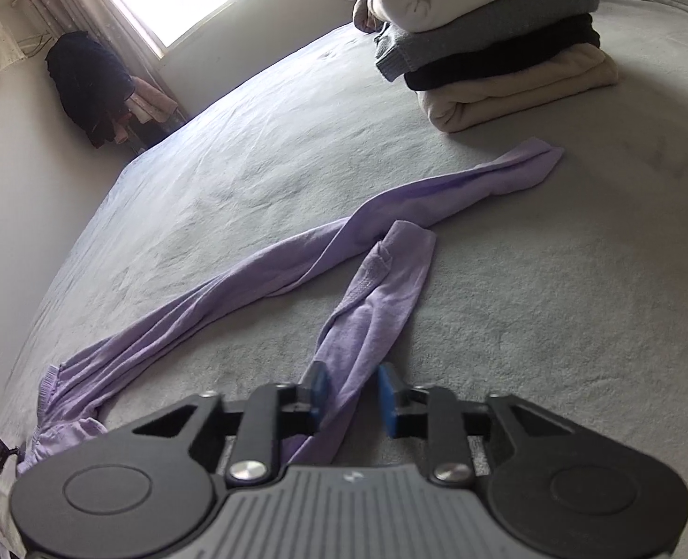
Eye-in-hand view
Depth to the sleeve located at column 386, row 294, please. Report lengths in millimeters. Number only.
193

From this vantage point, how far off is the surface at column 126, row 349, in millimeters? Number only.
332

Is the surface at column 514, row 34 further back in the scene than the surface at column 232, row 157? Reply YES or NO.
NO.

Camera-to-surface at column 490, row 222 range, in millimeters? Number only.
197

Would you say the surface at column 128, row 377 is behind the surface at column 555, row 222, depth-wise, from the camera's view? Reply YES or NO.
YES.

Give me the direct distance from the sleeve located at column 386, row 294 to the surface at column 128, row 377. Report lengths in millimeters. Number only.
279

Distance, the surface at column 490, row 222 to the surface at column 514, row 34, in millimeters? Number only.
164

